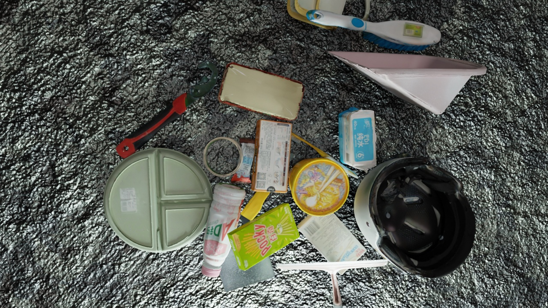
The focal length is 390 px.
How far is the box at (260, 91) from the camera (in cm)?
81.6
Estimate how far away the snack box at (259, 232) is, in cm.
84.9
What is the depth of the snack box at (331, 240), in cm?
90.8
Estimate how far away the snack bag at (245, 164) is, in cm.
85.4
